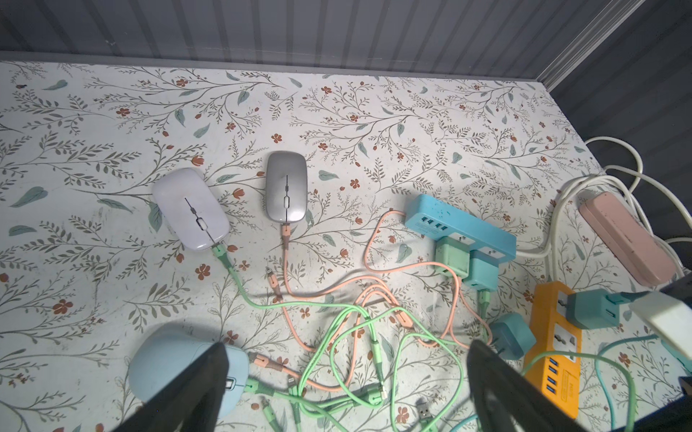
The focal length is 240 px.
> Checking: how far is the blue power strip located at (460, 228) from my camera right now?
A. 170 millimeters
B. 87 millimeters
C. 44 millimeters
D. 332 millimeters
D
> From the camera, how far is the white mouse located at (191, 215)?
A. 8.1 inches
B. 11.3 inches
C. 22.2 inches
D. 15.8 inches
B
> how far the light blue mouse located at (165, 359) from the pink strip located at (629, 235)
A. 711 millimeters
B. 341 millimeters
A
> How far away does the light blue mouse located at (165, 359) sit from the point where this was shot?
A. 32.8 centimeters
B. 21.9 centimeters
B
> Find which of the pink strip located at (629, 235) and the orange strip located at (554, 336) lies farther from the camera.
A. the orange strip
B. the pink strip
B
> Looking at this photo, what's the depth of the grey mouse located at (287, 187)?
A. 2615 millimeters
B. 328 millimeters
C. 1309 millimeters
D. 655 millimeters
B
